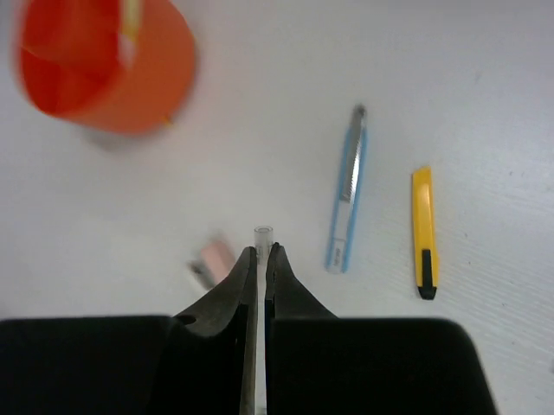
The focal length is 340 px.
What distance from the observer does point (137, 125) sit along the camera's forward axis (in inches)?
12.66

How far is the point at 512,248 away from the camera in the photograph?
258 mm

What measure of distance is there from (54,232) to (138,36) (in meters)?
0.30

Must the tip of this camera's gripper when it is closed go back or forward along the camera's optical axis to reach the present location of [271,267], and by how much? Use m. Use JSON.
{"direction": "back", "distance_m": 0.035}

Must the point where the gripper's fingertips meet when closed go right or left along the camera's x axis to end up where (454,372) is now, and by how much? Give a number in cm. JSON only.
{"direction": "right", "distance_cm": 2.1}

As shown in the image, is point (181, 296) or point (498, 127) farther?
point (181, 296)

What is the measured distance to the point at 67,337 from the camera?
3.3 cm

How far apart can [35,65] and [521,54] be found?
429 mm

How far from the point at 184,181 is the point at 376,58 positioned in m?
0.23

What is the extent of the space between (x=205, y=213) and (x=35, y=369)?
1.093 ft

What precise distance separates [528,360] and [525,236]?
3.60 inches

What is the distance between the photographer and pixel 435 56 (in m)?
0.29

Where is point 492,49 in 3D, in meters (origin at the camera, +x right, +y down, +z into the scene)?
(0.172, -0.129, 0.271)

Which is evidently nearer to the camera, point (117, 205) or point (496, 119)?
point (496, 119)

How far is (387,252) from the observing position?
0.29m

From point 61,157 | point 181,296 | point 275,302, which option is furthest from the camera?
point 61,157

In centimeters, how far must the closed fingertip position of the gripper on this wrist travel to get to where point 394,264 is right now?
17.5

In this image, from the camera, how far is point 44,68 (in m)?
0.33

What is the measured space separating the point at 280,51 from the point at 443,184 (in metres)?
0.20

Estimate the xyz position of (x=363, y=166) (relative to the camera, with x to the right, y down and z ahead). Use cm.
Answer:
(7.4, -3.8, 30.1)

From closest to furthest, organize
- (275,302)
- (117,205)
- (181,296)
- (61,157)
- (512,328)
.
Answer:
(275,302), (512,328), (181,296), (117,205), (61,157)

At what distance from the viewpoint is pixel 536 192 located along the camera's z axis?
254mm

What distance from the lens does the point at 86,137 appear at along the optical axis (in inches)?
16.96

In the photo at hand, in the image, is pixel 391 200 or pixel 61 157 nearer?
pixel 391 200

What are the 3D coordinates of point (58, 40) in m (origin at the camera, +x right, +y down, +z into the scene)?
(-0.200, -0.154, 0.307)

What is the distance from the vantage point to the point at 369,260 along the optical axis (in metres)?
0.30

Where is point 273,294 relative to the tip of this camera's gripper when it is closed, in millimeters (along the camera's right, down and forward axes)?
(4, 3, -58)
